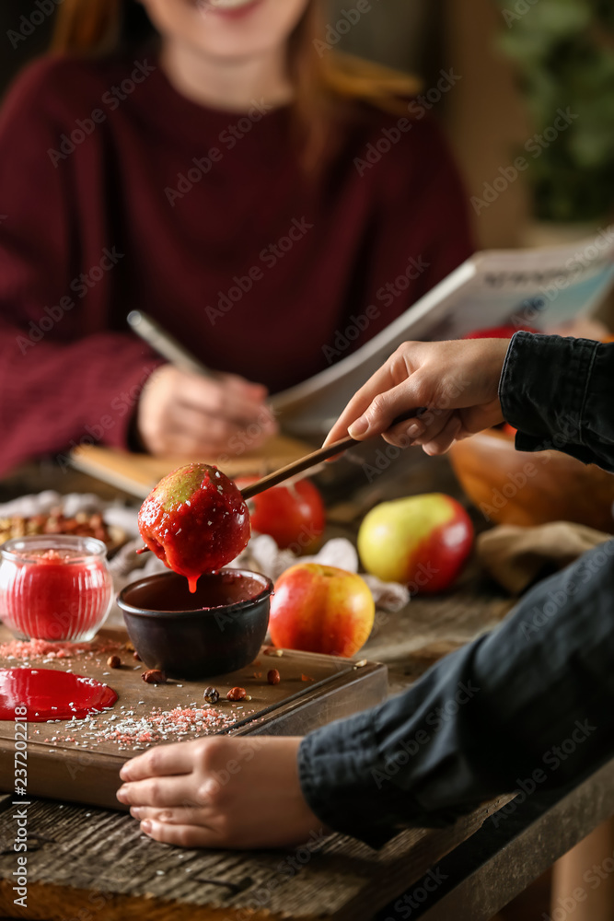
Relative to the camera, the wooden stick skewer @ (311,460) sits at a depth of 0.93 m.
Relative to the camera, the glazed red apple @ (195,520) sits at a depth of 0.93 m.
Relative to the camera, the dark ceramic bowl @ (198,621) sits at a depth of 0.92 m.
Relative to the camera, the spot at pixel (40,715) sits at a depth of 0.89 m.
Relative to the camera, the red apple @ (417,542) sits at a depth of 1.16 m.
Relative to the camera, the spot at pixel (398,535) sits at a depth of 1.16 m.
